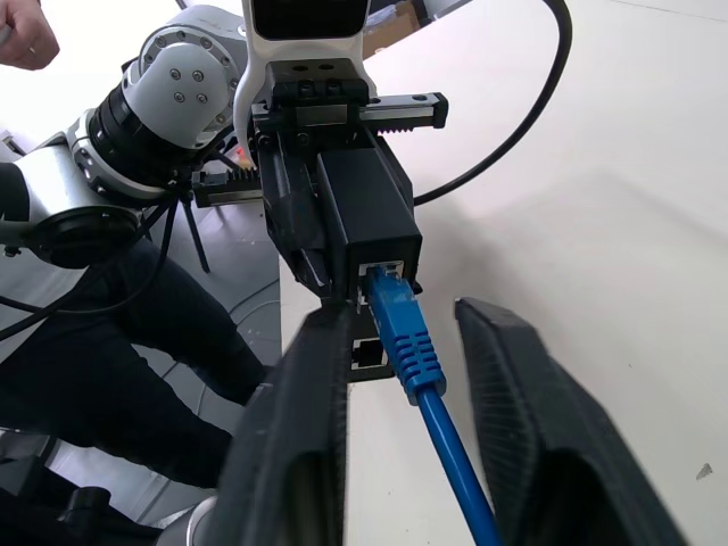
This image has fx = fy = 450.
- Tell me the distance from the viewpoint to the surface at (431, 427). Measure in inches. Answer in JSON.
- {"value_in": 3.3}
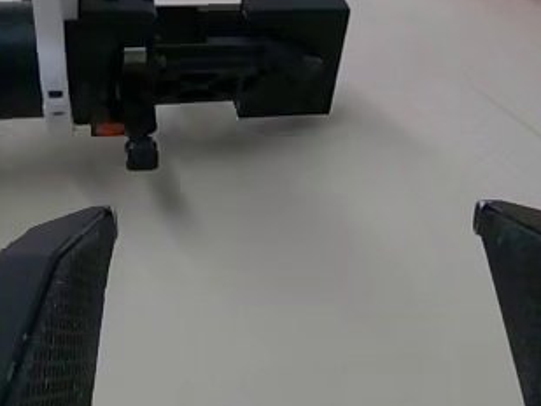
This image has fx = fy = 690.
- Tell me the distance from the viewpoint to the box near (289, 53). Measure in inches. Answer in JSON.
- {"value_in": 11.4}
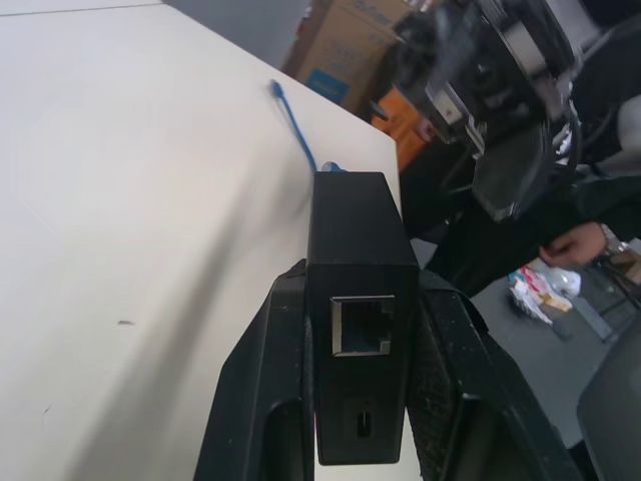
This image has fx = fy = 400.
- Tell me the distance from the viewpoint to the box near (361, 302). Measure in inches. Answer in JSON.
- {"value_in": 2.9}
